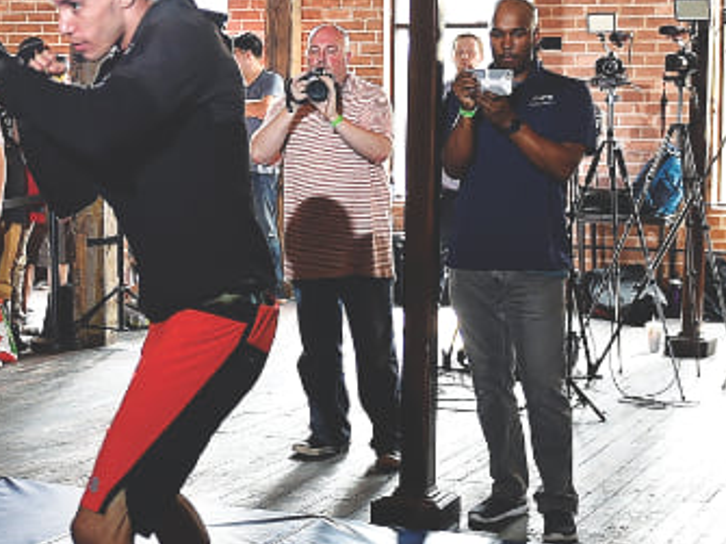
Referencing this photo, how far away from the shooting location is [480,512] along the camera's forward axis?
5.81 meters

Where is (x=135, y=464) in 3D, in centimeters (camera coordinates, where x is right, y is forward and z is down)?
(-41, 324, 35)

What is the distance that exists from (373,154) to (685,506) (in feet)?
5.34

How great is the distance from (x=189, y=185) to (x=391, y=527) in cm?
253

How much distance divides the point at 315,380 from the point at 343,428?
23 cm

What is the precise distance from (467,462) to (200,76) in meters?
3.77

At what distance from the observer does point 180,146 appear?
11.0 feet

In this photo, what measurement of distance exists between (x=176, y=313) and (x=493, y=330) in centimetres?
234

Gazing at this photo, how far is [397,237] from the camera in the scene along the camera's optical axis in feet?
40.8

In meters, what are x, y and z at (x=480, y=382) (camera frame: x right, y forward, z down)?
(0.36, 5.66, 0.35)

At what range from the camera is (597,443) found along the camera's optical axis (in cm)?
730

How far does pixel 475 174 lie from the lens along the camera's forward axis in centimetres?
554

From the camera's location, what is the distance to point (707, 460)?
6968 mm

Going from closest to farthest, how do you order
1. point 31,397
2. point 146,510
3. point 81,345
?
point 146,510
point 31,397
point 81,345

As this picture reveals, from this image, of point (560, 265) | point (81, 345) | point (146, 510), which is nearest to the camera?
point (146, 510)

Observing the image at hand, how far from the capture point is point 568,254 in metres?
5.68

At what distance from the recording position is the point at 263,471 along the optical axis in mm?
6652

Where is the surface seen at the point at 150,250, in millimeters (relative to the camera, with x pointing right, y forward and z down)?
(-400, 3367, -41)

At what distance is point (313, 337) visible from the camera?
6923mm

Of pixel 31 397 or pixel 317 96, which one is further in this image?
pixel 31 397

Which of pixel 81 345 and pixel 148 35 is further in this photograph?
pixel 81 345

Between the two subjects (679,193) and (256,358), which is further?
(679,193)

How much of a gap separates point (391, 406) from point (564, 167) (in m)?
1.66
